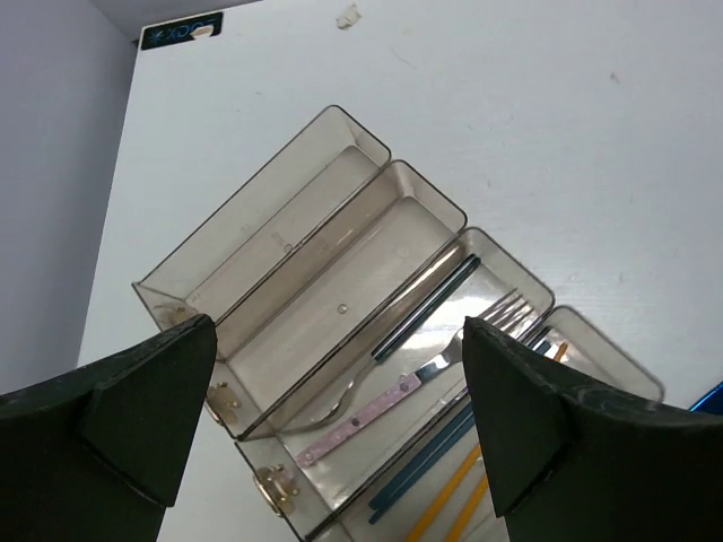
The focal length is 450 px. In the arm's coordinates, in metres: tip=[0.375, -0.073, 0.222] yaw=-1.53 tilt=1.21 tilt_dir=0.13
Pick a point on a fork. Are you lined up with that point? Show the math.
Fork: at (505, 313)
Spot straight below the gripper: (412, 380)
Offset right in the image ≈ 0.073 m
Offset up in the image ≈ 0.049 m
Image right, in the arm's axes = (cos(yaw), sin(yaw)) = (cos(-1.53), sin(-1.53)) = (0.041, -0.999)
Image up, in the arm's axes = (-sin(yaw), cos(yaw)) = (0.999, 0.041)
Move = offset right × image right + offset up × image up = 0.073 × (0.041, -0.999) + 0.049 × (0.999, 0.041) = (0.052, -0.071) m
New position = tip + move = (0.375, -0.073) + (0.052, -0.071) = (0.427, -0.144) m
Length of the move = √(0.052² + (-0.071)²) = 0.088 m
Lined up (within 0.02 m)? 0.088 ≥ 0.02, so no
